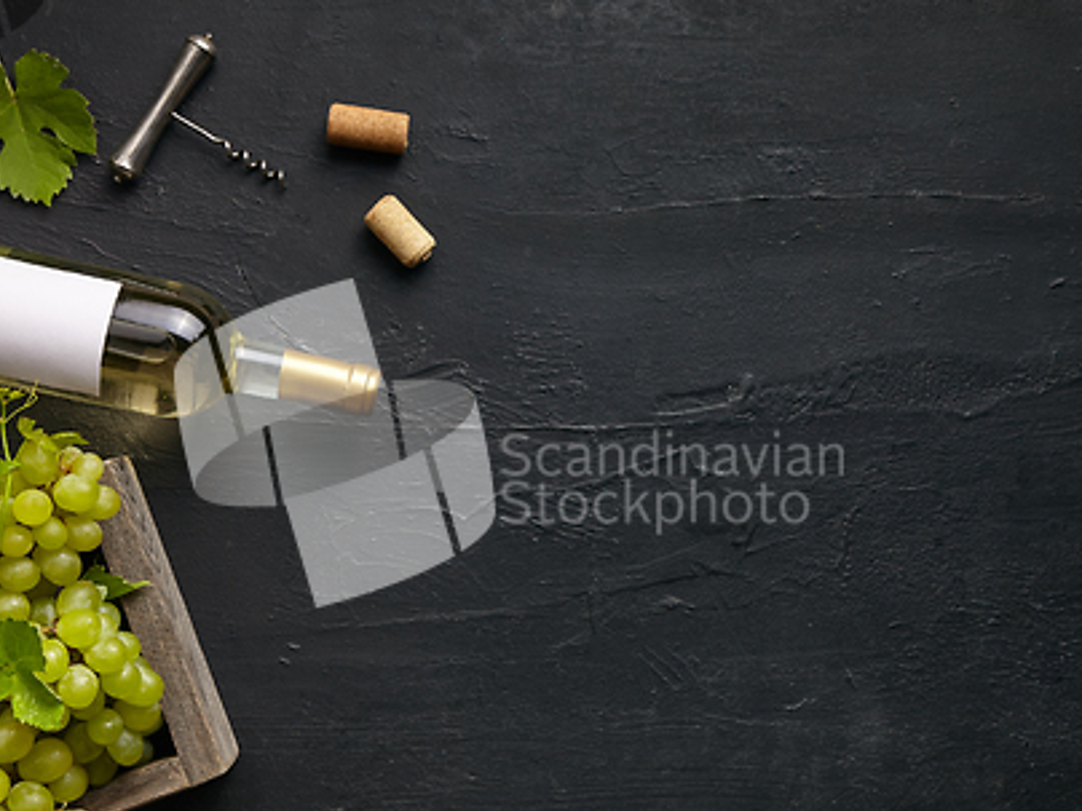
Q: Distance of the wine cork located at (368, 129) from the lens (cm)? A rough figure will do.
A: 76
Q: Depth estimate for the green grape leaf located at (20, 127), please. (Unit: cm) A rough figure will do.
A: 76
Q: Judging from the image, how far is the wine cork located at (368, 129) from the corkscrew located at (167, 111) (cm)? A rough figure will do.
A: 12
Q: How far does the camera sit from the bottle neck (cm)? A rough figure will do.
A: 70
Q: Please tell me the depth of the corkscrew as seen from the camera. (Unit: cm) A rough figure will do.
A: 76
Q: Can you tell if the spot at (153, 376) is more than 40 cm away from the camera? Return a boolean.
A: True
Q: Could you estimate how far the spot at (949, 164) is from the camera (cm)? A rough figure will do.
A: 79
